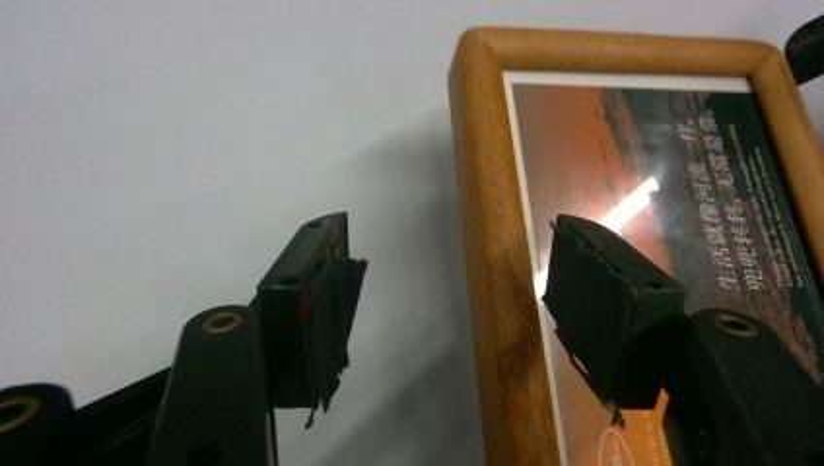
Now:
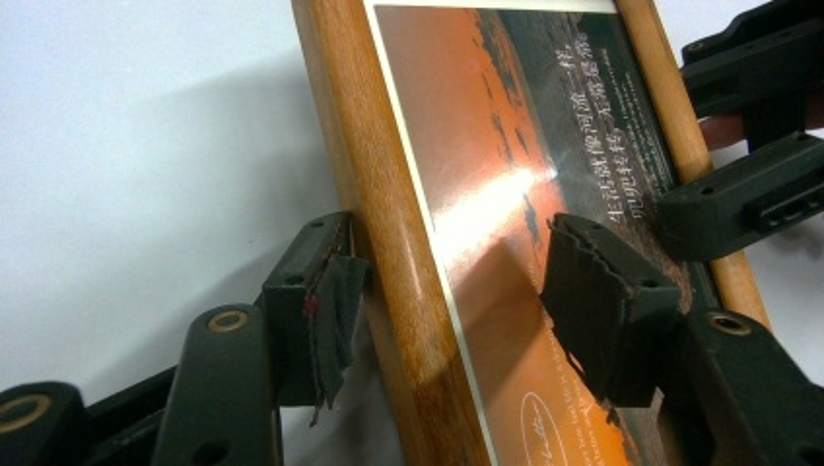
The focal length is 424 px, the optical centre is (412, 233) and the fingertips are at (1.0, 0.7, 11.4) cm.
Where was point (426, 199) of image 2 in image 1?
[535, 239]
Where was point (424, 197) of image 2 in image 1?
[533, 237]
